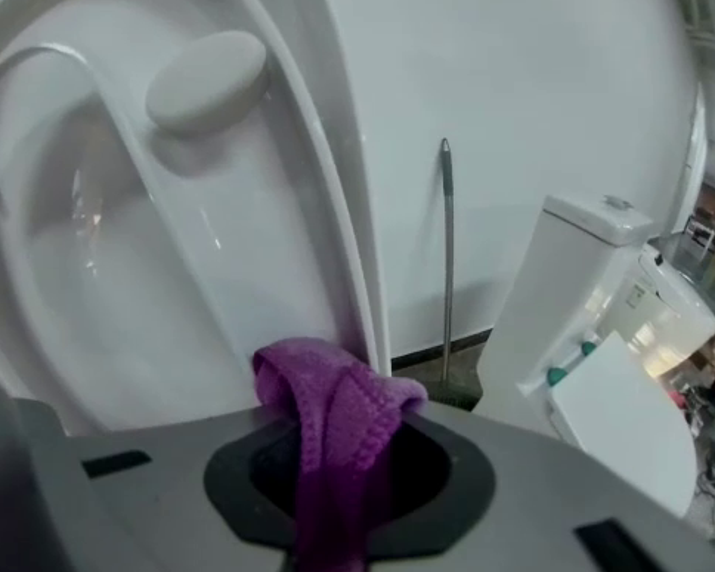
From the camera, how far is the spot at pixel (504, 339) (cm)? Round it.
41
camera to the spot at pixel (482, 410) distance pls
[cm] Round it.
52
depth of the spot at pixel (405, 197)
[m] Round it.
0.50
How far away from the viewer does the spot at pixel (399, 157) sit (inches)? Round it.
17
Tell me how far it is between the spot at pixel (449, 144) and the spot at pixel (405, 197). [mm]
166
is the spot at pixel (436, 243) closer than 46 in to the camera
Yes
